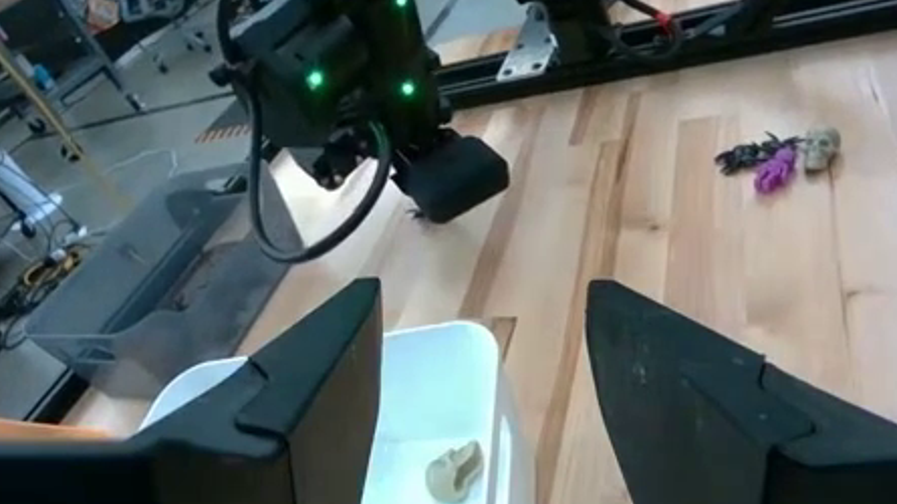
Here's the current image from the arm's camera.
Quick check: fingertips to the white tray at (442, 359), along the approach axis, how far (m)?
0.176 m.

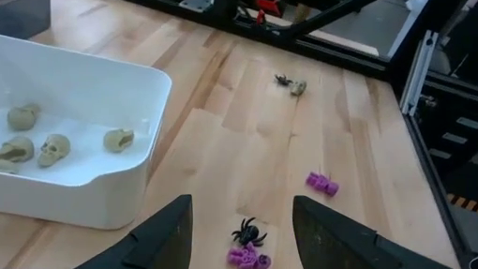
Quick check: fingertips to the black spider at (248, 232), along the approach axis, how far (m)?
0.133 m.

